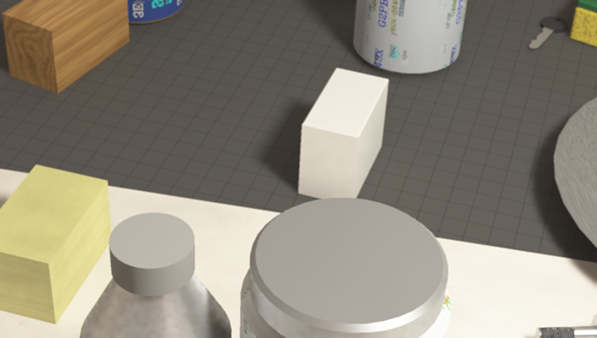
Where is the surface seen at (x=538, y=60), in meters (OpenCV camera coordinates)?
(0.169, -0.076, 0.802)

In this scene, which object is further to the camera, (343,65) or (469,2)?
(469,2)

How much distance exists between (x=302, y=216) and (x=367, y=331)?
0.197 feet

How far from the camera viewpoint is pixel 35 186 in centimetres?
60.0

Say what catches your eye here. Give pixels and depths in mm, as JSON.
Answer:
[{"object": "box", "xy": [342, 135], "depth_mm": 636}, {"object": "block", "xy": [51, 241], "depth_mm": 566}]

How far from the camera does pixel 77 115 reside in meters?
0.726

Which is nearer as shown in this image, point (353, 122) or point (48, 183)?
point (48, 183)

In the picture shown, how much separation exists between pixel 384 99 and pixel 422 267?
291 mm

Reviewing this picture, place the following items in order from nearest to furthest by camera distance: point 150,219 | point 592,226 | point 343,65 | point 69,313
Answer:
point 150,219 < point 69,313 < point 592,226 < point 343,65

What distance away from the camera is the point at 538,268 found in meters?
0.628

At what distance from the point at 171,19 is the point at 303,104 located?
140mm

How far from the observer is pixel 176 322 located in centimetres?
40.5

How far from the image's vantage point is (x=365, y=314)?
38.2cm

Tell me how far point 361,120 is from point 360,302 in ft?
0.886

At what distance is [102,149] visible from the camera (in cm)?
69.8

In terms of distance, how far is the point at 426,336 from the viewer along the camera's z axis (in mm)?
398

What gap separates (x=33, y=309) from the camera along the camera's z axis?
0.577 metres

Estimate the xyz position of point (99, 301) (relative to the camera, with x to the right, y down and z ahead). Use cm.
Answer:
(-7.3, 4.9, 41.9)
